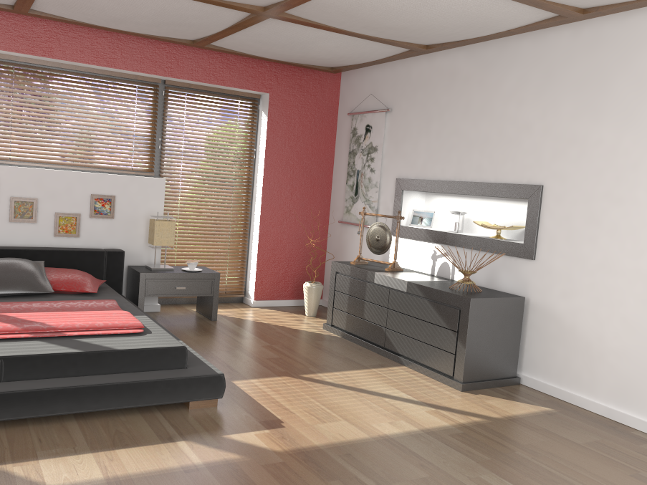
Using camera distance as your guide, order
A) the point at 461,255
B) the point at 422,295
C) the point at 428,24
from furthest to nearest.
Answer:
the point at 461,255, the point at 422,295, the point at 428,24

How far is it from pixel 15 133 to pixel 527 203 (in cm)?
414

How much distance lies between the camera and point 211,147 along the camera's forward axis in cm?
608

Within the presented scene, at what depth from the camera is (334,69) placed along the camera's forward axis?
608cm

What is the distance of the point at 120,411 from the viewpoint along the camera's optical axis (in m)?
3.26

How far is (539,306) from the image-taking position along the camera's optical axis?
14.2 ft

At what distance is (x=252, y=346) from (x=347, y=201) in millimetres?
2103

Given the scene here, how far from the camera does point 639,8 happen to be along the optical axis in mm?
3769

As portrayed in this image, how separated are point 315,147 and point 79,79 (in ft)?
7.61

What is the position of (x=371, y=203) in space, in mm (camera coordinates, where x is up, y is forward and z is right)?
(371, 5988, 450)

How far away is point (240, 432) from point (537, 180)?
2.62 m

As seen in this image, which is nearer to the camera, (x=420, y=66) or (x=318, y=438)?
(x=318, y=438)

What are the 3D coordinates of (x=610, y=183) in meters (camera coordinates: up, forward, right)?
(0.36, 3.90, 1.74)

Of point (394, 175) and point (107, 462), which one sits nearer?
point (107, 462)

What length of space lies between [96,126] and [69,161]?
388 millimetres

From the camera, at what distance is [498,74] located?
4697 millimetres

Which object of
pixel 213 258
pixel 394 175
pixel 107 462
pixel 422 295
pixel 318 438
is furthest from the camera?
pixel 213 258

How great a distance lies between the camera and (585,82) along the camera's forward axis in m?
4.07

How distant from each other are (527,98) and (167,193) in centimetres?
332

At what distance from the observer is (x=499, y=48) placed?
4.69 m

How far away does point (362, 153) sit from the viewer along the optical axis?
6132mm

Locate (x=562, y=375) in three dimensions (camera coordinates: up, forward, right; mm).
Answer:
(-863, 4160, 1543)

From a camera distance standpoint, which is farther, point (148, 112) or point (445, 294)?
point (148, 112)
